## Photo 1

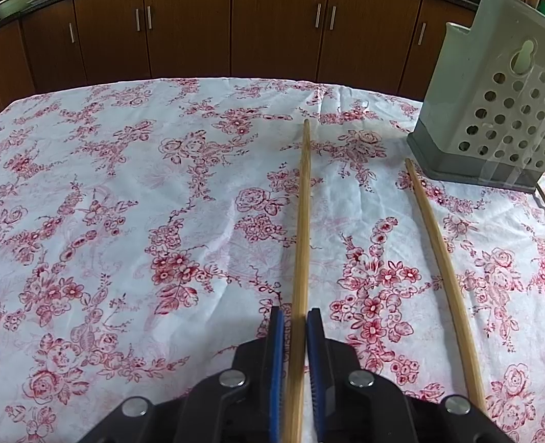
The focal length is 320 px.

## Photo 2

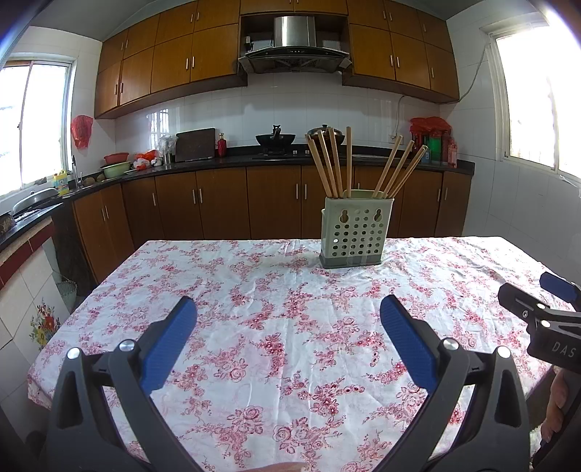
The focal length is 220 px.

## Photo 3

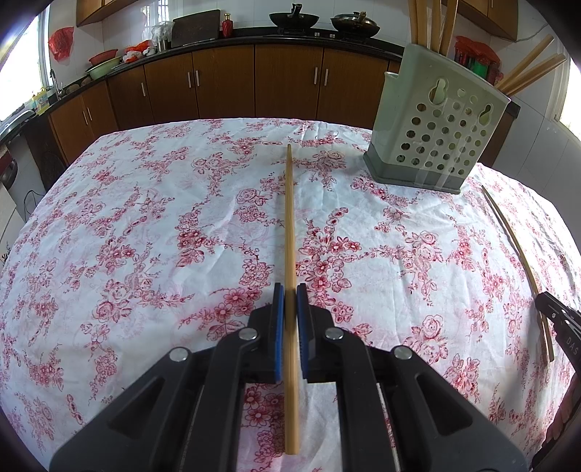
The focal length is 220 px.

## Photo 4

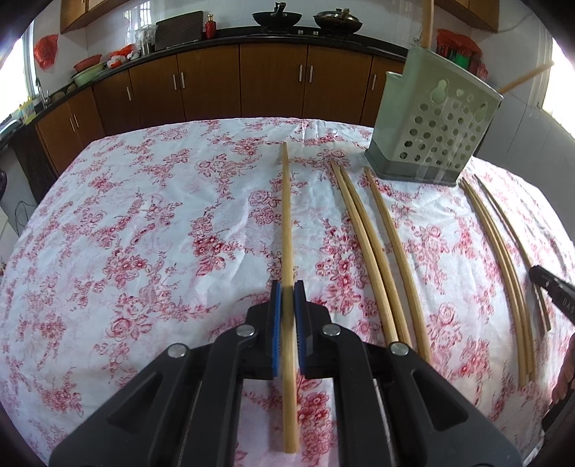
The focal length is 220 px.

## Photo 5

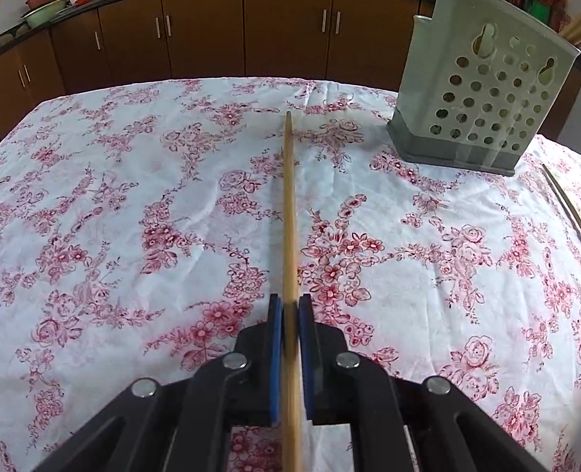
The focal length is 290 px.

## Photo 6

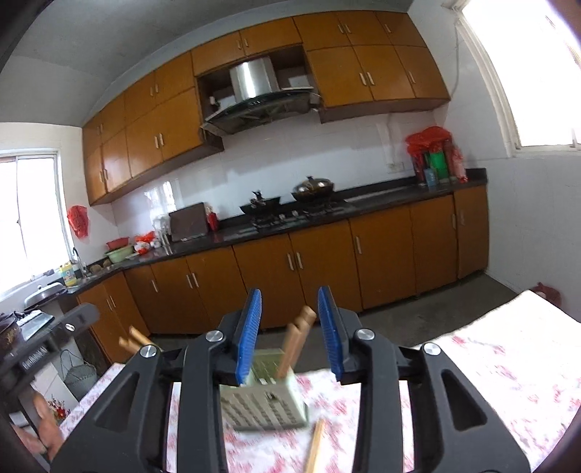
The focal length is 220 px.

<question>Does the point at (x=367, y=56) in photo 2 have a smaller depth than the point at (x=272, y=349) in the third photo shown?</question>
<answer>No.</answer>
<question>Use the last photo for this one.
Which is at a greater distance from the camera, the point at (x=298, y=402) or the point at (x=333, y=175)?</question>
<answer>point at (x=333, y=175)</answer>
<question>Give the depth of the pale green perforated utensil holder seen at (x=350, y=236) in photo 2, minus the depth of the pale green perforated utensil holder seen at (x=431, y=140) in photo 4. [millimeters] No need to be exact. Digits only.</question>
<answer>233</answer>
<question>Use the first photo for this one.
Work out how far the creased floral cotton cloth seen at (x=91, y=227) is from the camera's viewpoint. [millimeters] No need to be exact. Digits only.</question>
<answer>156</answer>
